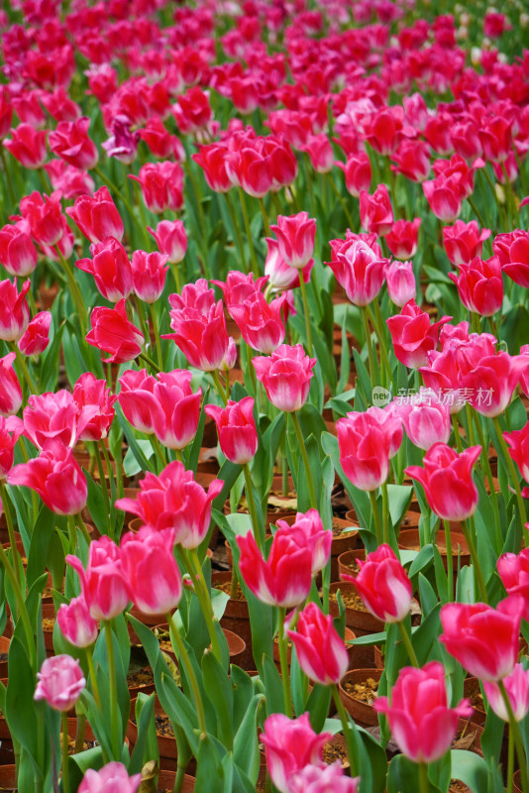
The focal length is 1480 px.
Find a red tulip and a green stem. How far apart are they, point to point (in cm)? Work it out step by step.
Red tulip: at (174, 504), depth: about 142.5 cm
Green stem: at (112, 691), depth: about 148.3 cm
Gap across the image: about 20.3 cm
Depth gap = 148.3 - 142.5 = 5.8 cm
Distance = sqrt(gap across the image^2 + depth gap^2) = sqrt(20.3^2 + 5.8^2) = 21.1 cm
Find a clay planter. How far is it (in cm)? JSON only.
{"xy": [456, 538], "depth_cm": 215.2}
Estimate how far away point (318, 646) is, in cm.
133.0
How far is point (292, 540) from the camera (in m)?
1.371
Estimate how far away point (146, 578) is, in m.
1.348
